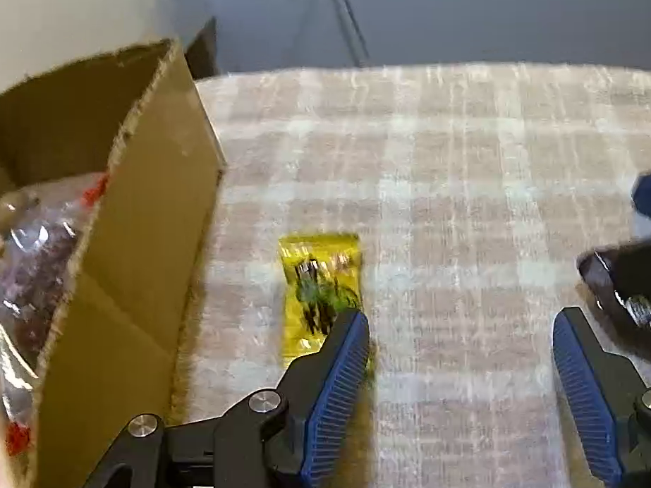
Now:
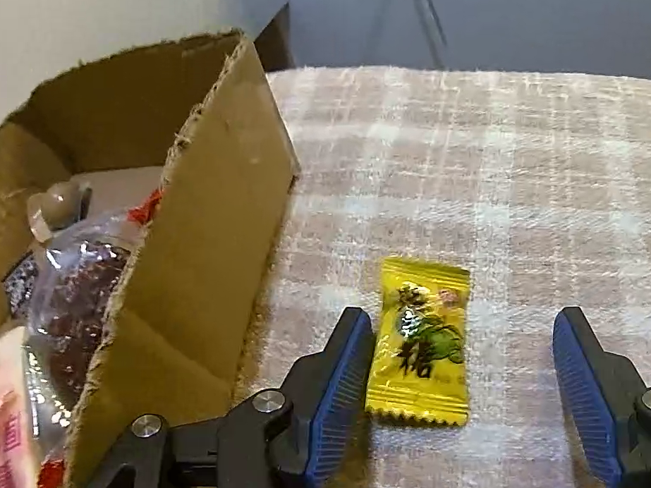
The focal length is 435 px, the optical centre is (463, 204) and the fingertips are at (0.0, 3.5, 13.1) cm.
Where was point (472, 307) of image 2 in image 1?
[378, 270]
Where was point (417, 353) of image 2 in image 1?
[319, 314]
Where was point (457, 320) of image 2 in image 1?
[351, 280]
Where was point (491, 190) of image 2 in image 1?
[395, 169]
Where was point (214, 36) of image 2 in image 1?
[147, 46]
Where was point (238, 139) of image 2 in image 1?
[171, 135]
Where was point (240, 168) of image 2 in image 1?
[173, 161]
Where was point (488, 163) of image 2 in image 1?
[392, 146]
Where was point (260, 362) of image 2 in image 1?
[198, 335]
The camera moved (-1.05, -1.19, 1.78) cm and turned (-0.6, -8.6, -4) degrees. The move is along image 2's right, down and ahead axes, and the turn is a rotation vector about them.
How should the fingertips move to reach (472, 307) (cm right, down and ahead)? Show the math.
In image 1: (378, 270)
Lens distortion: small
Corrected for the turn = (378, 270) rotated by (0.6, 8.6, 4) degrees = (440, 260)
Shift in y = 260 - 307 = -47 px
Pixels from centre = 260 - 204 = 56 px
Depth = (focal length * move down - pixels from centre * move ahead) / shift = (435 * (-1.19) - 56 * 1.78) / (-47) = (-517.65 - 99.68) / (-47) = -617.33 / (-47) = 13.1 cm
Right of the camera = (x - centre x) * depth / focal length = (472 - 463) * 13.1 / 435 = 0.3 cm
Down from the camera = (y - centre y) * depth / focal length = (307 - 204) * 13.1 / 435 = 3.1 cm
Offset = (right, down, depth) - fingertips = (0.3, 3.1, 13.1) - (0.0, 3.5, 13.1) = (0.3, -0.4, 0.0) cm
Between the fingers? yes
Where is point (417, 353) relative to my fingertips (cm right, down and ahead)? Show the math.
In image 1: (319, 314)
Lens distortion: small
Corrected for the turn = (319, 314) rotated by (0.6, 8.6, 4) degrees = (382, 297)
Shift in y = 297 - 353 = -56 px
Pixels from centre = 297 - 204 = 93 px
Depth = (focal length * move down - pixels from centre * move ahead) / shift = (435 * (-1.19) - 93 * 1.78) / (-56) = (-517.65 - 165.54) / (-56) = -683.19 / (-56) = 12.2 cm
Right of the camera: about -1.3 cm
Down from the camera: about 4.4 cm
Offset = (right, down, depth) - fingertips = (-1.3, 4.4, 12.2) - (0.0, 3.5, 13.1) = (-1.3, 0.9, -0.9) cm
Between the fingers? yes
